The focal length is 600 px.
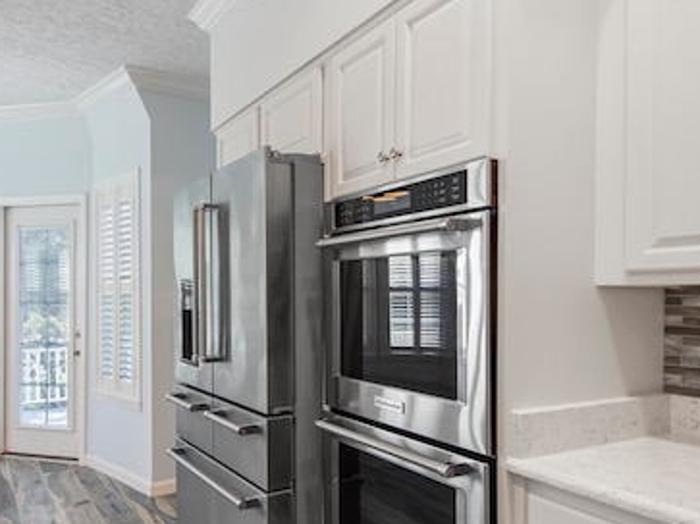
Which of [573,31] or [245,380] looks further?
[245,380]

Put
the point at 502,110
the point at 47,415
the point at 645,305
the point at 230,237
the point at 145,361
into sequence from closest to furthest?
1. the point at 502,110
2. the point at 645,305
3. the point at 230,237
4. the point at 145,361
5. the point at 47,415

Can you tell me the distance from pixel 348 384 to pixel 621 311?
0.81 metres

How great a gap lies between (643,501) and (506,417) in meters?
0.32

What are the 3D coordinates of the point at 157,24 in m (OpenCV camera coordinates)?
(-1.03, -1.27, 3.08)

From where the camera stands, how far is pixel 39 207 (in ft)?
14.8

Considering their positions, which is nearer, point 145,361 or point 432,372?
point 432,372

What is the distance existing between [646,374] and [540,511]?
0.62 meters

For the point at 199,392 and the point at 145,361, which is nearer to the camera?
the point at 199,392

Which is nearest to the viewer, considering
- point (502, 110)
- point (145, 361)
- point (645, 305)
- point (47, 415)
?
point (502, 110)

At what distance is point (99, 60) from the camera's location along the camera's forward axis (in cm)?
353

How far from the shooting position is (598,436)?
64.2 inches

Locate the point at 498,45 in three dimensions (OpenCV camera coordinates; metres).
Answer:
(0.35, -0.52, 1.48)

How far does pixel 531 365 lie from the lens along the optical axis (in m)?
1.50

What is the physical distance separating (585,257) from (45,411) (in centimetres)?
433

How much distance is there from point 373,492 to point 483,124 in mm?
1096

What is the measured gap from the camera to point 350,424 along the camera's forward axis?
188 cm

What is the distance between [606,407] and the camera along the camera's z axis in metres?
1.66

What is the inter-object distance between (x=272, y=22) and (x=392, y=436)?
1675mm

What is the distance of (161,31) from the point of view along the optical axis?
317 centimetres

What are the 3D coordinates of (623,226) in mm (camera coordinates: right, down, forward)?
(693, -91, 1624)

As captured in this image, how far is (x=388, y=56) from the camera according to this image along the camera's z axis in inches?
70.3

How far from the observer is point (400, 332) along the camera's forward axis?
1708 millimetres
